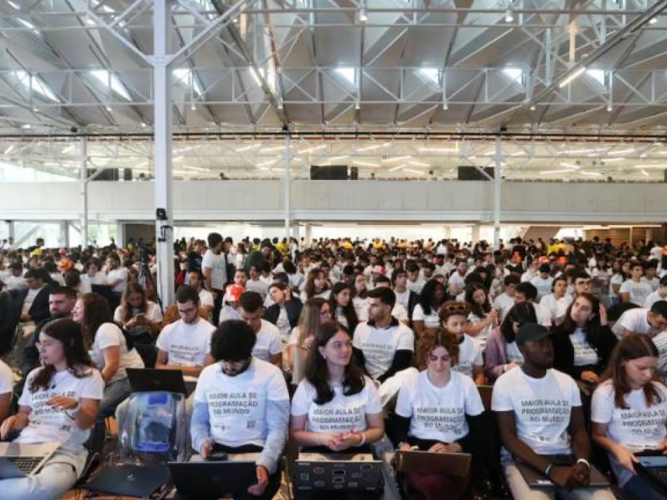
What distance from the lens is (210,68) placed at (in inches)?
553

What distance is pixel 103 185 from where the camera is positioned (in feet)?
73.5

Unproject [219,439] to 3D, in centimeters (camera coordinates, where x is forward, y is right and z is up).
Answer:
(327, -73, -122)

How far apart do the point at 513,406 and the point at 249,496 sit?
177cm

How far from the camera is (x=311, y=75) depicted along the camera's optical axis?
15754 mm

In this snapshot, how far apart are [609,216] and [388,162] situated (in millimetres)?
11669

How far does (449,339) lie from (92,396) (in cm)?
249

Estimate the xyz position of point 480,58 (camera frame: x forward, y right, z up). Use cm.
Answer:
(1402, 407, 530)

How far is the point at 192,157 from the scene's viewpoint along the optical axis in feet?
81.1

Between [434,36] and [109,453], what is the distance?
12.2 metres

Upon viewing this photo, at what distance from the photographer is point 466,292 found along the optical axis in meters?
6.33

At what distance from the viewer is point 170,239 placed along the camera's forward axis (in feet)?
26.8

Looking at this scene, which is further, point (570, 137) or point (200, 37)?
point (570, 137)

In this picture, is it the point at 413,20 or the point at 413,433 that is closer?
the point at 413,433

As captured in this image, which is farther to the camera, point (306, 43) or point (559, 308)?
point (306, 43)

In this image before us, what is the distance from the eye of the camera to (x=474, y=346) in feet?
15.4

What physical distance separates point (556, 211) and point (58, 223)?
23.4 m

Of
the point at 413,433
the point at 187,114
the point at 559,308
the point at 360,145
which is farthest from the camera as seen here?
the point at 360,145

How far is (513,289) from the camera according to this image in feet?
23.8

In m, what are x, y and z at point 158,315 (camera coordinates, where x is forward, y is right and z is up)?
(6.29, -2.15, -0.81)

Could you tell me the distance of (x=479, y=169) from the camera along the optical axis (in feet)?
64.9

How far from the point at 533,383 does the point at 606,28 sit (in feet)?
32.9

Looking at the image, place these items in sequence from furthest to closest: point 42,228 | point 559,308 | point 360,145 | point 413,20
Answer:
point 42,228
point 360,145
point 413,20
point 559,308
